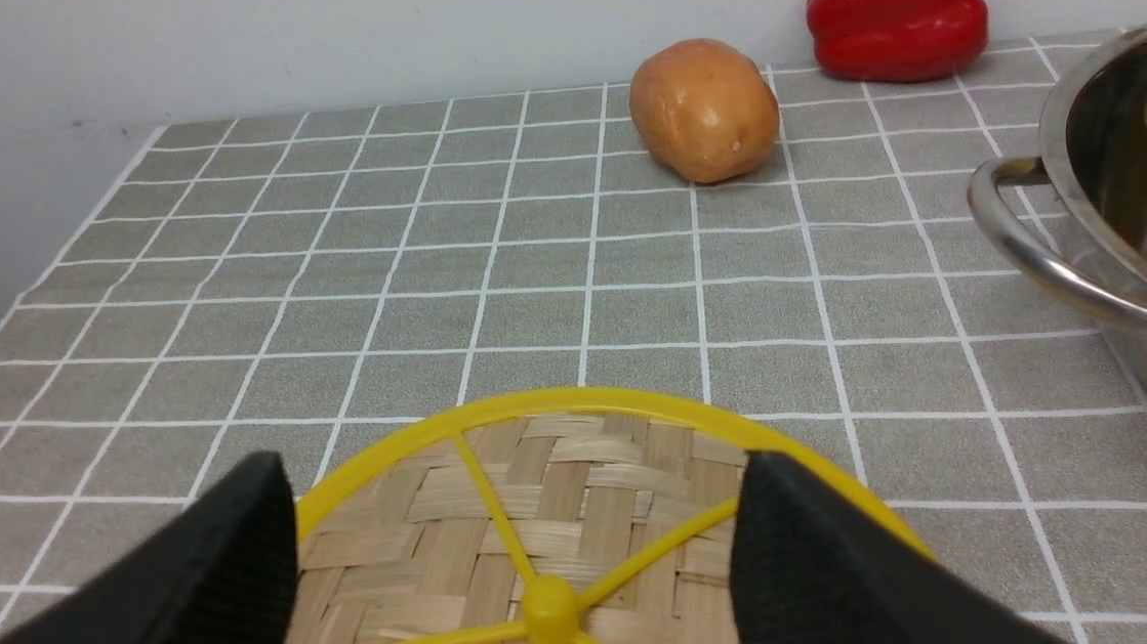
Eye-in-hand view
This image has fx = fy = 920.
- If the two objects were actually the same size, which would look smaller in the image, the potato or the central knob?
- the potato
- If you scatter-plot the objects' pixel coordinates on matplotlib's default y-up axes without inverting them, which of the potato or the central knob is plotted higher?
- the central knob
